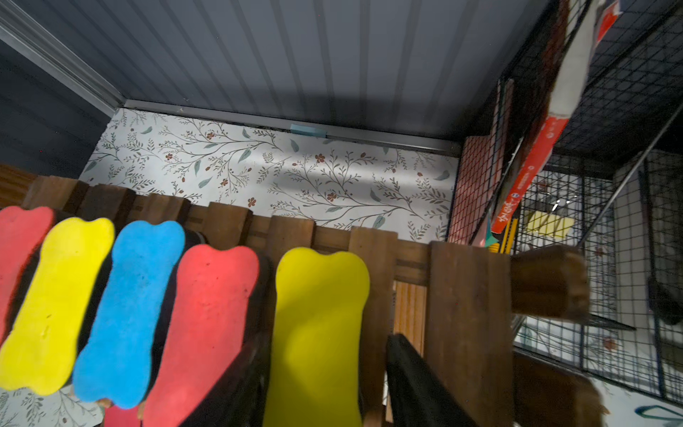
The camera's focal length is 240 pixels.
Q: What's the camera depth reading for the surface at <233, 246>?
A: 128 mm.
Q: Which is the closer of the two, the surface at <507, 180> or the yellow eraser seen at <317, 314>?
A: The yellow eraser seen at <317, 314>.
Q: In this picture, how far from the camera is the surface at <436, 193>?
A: 399 mm.
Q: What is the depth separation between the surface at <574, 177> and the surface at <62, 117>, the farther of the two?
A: 123 mm.
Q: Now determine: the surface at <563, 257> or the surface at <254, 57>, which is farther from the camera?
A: The surface at <254, 57>.
